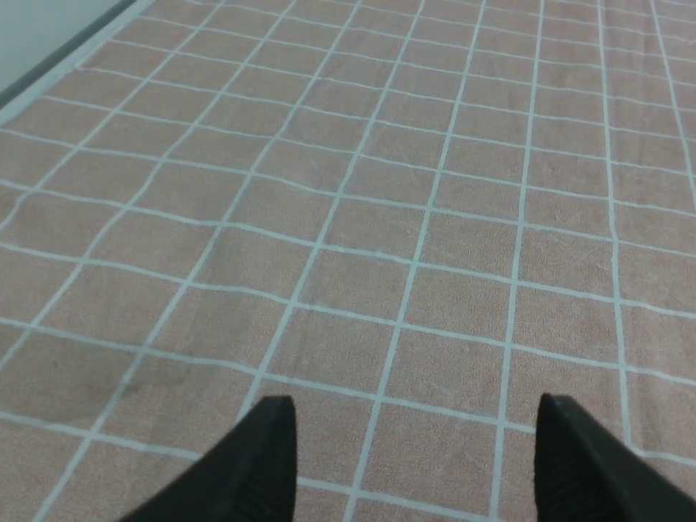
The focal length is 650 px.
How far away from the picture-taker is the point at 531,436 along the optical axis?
250mm

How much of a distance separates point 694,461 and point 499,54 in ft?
1.078

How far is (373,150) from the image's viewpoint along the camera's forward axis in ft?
1.262

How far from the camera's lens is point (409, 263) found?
0.318 metres

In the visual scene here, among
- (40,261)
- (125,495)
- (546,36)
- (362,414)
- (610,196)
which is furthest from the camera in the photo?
(546,36)

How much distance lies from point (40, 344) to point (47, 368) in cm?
1.3

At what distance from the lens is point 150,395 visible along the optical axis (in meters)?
0.258

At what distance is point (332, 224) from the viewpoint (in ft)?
1.105

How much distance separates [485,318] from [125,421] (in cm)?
15.5

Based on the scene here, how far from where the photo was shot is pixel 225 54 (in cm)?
45.9

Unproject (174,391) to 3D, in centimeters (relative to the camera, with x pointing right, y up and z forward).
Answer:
(-6.7, -5.1, 26.0)

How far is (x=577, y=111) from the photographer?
423 mm

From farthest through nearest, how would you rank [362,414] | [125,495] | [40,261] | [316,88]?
1. [316,88]
2. [40,261]
3. [362,414]
4. [125,495]

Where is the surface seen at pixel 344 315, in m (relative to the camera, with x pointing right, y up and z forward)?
(-0.002, -0.024, 0.292)

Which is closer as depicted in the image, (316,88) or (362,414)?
(362,414)

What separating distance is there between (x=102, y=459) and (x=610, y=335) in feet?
0.701

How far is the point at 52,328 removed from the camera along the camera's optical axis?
28.1cm

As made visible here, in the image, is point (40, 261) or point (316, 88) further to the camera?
point (316, 88)

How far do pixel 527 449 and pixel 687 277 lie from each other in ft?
0.454

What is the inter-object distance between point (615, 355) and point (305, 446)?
141 millimetres

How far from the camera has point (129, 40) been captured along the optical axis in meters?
0.467

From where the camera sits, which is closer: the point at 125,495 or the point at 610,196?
the point at 125,495

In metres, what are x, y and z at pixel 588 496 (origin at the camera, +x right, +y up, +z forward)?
(0.034, -0.033, 0.089)
